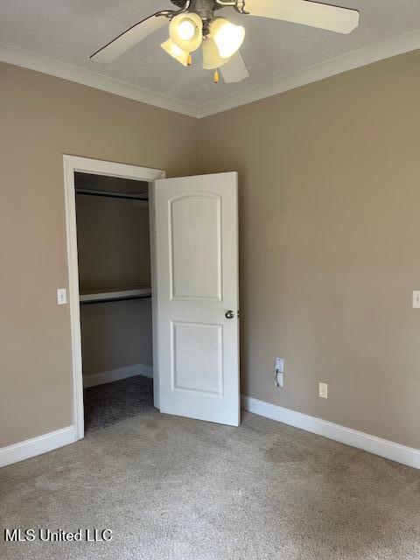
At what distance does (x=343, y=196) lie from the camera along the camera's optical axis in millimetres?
2840

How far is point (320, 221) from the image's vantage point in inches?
117

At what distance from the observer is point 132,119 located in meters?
3.25

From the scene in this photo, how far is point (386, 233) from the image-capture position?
2.64 meters

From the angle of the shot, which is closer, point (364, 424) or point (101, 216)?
point (364, 424)

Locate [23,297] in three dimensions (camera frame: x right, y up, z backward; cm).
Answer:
(-124, -11, -273)

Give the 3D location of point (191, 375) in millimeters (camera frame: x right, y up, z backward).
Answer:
(-156, -795, -3406)

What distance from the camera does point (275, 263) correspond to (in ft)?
10.7

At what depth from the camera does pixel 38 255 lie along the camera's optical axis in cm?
279

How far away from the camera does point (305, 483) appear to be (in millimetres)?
2445

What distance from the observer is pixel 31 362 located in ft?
9.15

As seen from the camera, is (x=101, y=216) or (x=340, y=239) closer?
(x=340, y=239)

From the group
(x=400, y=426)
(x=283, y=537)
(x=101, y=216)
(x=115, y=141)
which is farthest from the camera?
(x=101, y=216)

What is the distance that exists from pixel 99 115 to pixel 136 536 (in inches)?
108

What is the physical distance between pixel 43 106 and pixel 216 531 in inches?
109

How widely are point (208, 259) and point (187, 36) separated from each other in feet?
6.13

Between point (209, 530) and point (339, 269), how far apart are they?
181 cm

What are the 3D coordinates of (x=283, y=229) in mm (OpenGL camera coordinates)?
(577, 392, -3201)

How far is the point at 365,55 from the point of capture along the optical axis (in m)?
2.64

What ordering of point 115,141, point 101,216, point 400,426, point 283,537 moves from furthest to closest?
1. point 101,216
2. point 115,141
3. point 400,426
4. point 283,537

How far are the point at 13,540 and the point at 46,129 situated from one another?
7.98 ft

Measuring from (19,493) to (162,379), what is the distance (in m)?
1.40

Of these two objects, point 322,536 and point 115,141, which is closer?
point 322,536
